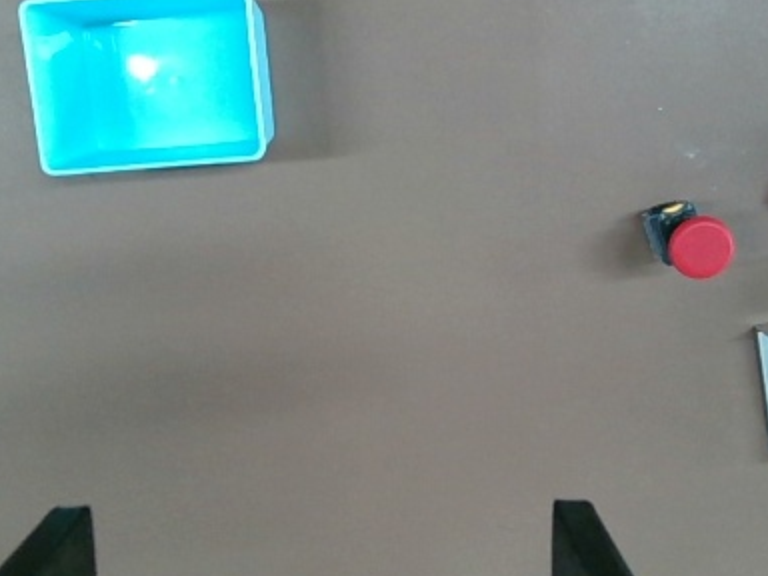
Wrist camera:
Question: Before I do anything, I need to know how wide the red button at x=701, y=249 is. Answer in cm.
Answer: Maybe 3.7 centimetres.

